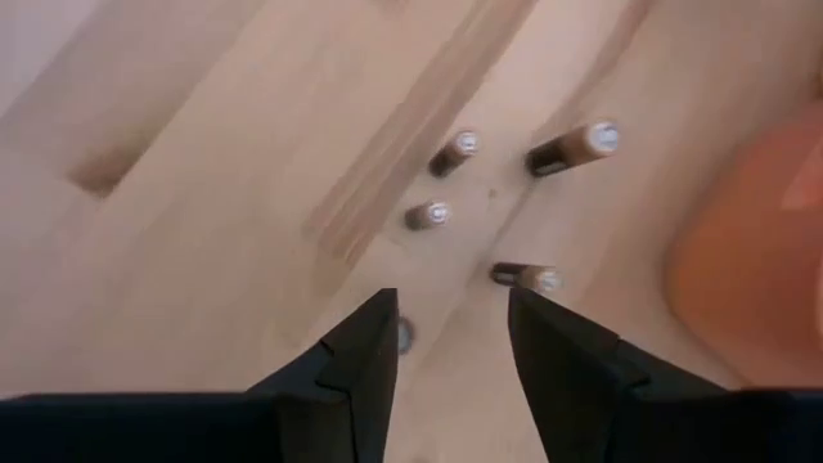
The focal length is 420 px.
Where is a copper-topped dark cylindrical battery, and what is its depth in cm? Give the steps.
Pixel: (584, 145)
Opposite edges: (567, 133), (577, 165)
Span in the image = sqrt((577 - 567)^2 + (165 - 133)^2) = 34 px
Physical span: about 1.2 cm
Depth = focal length * physical span / span in the image = 420 * 1.2 / 34 = 14.8 cm
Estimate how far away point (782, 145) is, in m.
0.181
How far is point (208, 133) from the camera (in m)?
0.162
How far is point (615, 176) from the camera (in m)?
0.193
